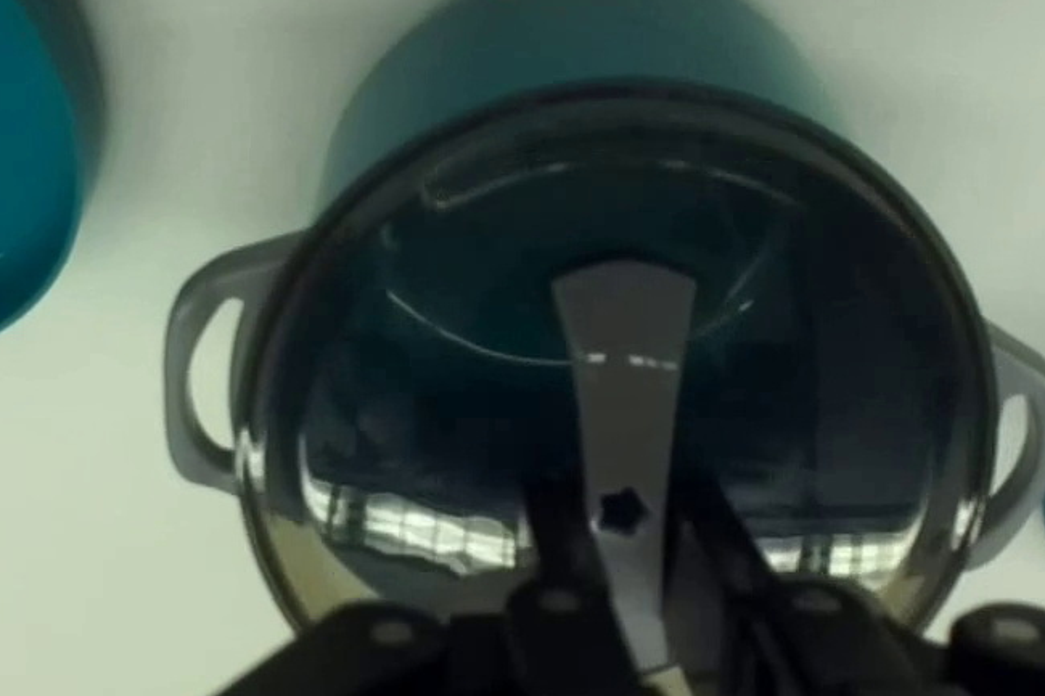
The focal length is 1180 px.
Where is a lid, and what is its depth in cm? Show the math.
Position in the image: (632, 222)
Endpoints: (247, 352), (986, 356)
Size in pixels = √((986 − 247)² + (356 − 352)²) = 739 px
Actual size ≈ 10.5 cm
Distance from the camera = focal length × actual size / size in pixels = 1180 × 10.5 / 739 = 16.8 cm
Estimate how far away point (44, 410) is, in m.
0.312
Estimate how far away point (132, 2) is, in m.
0.237
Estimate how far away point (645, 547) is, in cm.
15.8
